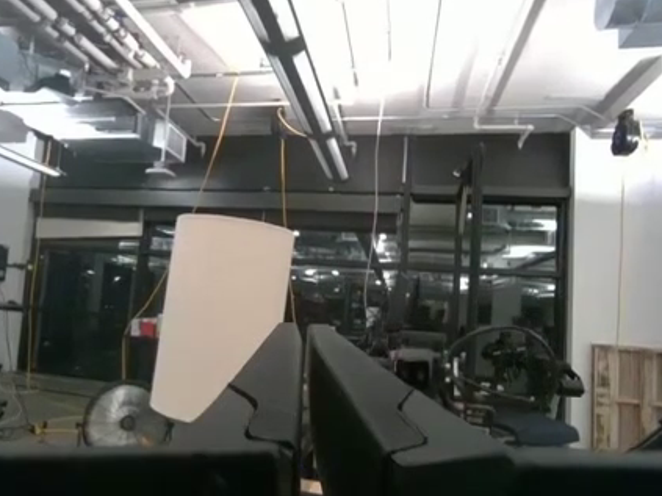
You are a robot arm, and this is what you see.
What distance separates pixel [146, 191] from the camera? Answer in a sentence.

Pixel [146, 191] is at a depth of 4854 mm.

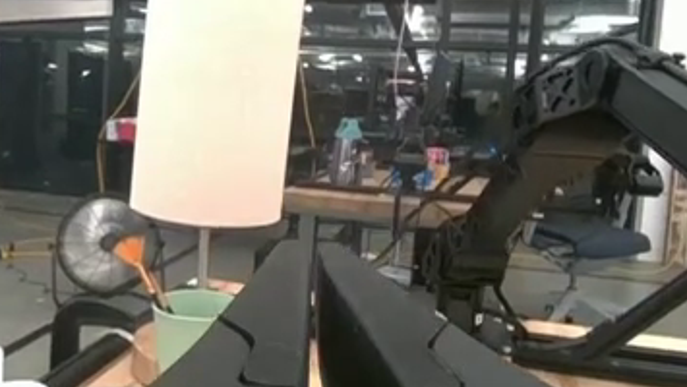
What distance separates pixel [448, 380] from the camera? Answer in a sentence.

Pixel [448, 380] is at a depth of 63 mm.

